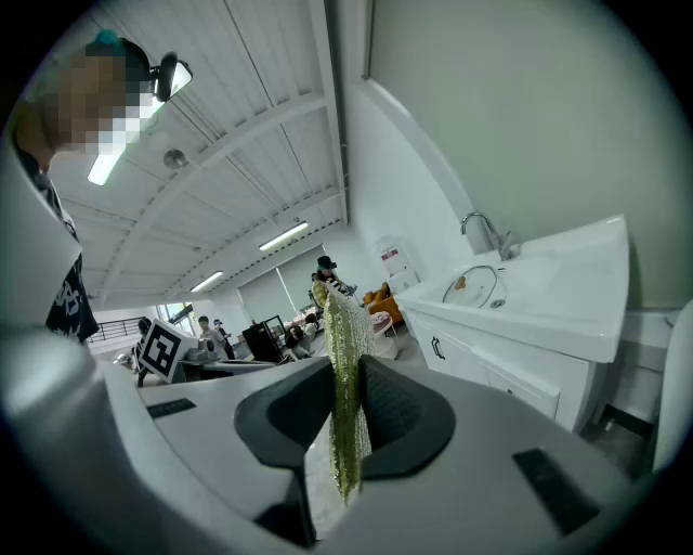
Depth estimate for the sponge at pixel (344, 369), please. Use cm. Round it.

Approximately 10 centimeters.

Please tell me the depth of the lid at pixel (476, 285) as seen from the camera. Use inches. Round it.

Approximately 25 inches.

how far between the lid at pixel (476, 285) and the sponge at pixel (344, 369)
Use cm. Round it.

Approximately 79 centimeters.

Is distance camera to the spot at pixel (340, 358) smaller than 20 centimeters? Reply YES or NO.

YES.

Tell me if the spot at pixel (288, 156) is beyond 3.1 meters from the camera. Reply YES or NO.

NO.

